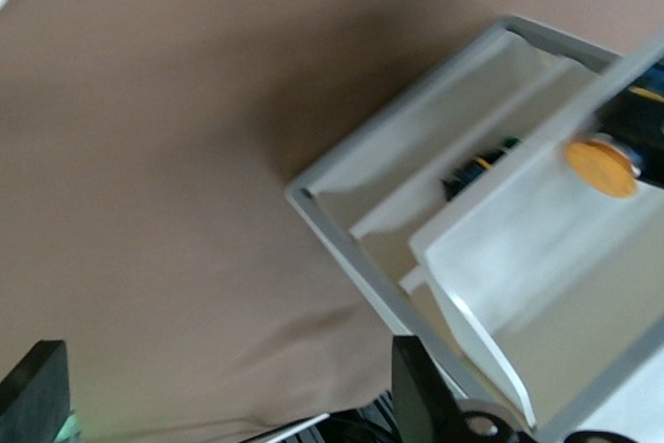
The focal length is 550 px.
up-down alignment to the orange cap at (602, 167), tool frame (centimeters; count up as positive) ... 4
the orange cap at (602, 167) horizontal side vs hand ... right
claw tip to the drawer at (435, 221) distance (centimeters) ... 18
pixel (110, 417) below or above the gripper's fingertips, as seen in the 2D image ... below
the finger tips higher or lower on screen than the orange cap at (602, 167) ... lower
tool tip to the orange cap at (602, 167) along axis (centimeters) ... 13
